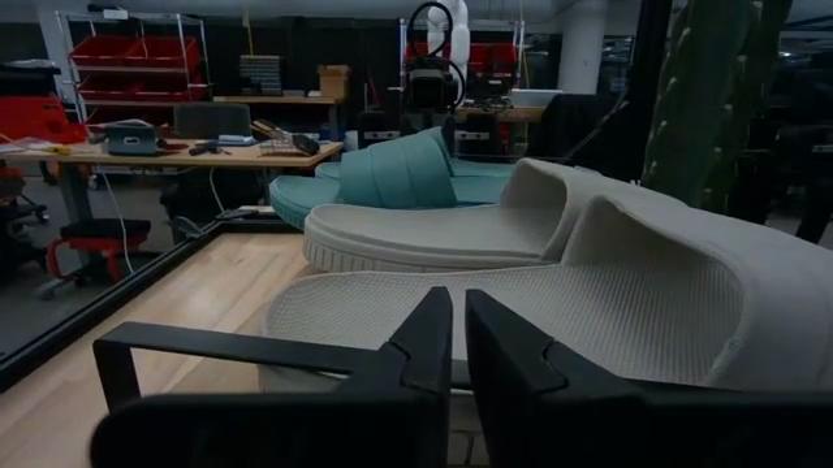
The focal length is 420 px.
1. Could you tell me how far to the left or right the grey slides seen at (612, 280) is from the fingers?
Close to 69 mm right.
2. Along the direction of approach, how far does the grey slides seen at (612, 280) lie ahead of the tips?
60 mm forward.
